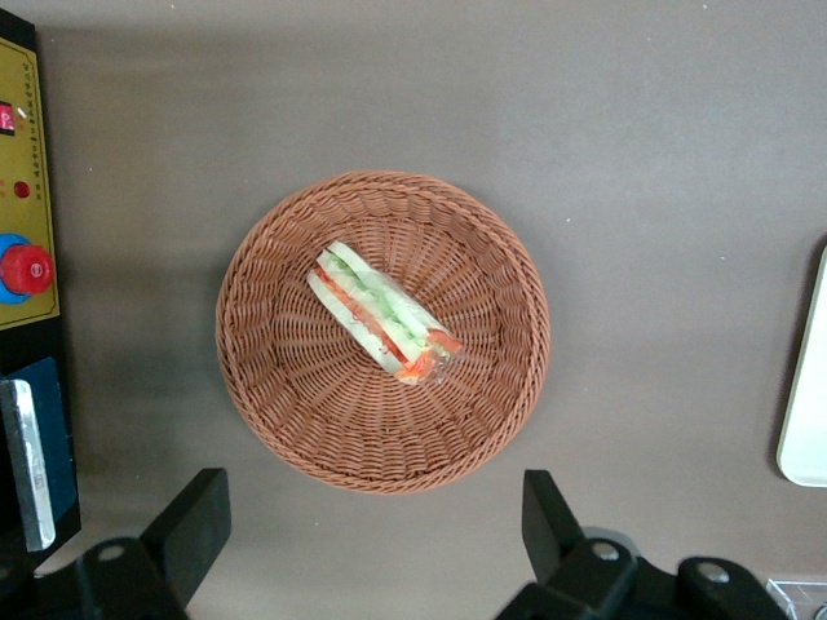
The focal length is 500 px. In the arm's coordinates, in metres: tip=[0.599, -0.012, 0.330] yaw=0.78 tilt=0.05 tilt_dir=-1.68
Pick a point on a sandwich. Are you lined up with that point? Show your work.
Sandwich: at (381, 314)
Where the gripper would land: (409, 333)
Error right in the picture: about -0.021 m
Error up in the picture: about 0.010 m
Picture right, in the arm's axes = (cos(yaw), sin(yaw)) = (cos(0.78), sin(0.78)) = (0.711, 0.703)
Picture up, in the arm's axes = (-sin(yaw), cos(yaw)) = (-0.703, 0.711)
Move = error right * picture right + error up * picture up = -0.021 * (0.711, 0.703) + 0.010 * (-0.703, 0.711) = (-0.022, -0.008) m
New position = tip + move = (0.599, -0.012) + (-0.022, -0.008) = (0.577, -0.020) m
Length of the move = sqrt((-0.022)^2 + (-0.008)^2) = 0.023 m
Lined up (within 0.02 m)? 0.023 >= 0.02, so no
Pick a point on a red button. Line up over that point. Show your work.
Red button: at (20, 258)
Where the gripper would land: (409, 333)
Error right in the picture: about -0.311 m
Error up in the picture: about 0.053 m
Picture right, in the arm's axes = (cos(yaw), sin(yaw)) = (cos(0.78), sin(0.78)) = (0.711, 0.703)
Picture up, in the arm's axes = (-sin(yaw), cos(yaw)) = (-0.703, 0.711)
Move = error right * picture right + error up * picture up = -0.311 * (0.711, 0.703) + 0.053 * (-0.703, 0.711) = (-0.258, -0.181) m
New position = tip + move = (0.599, -0.012) + (-0.258, -0.181) = (0.341, -0.193) m
Length of the move = sqrt((-0.258)^2 + (-0.181)^2) = 0.315 m
Already lined up (within 0.02 m)? 0.315 >= 0.02, so no
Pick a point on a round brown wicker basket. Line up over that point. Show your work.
Round brown wicker basket: at (259, 375)
Where the gripper would land: (409, 333)
Error right in the picture: about -0.145 m
Error up in the picture: about -0.061 m
Picture right, in the arm's axes = (cos(yaw), sin(yaw)) = (cos(0.78), sin(0.78)) = (0.711, 0.703)
Picture up, in the arm's axes = (-sin(yaw), cos(yaw)) = (-0.703, 0.711)
Move = error right * picture right + error up * picture up = -0.145 * (0.711, 0.703) + (-0.061) * (-0.703, 0.711) = (-0.060, -0.145) m
New position = tip + move = (0.599, -0.012) + (-0.060, -0.145) = (0.539, -0.157) m
Length of the move = sqrt((-0.060)^2 + (-0.145)^2) = 0.157 m
Already lined up (within 0.02 m)? 0.157 >= 0.02, so no
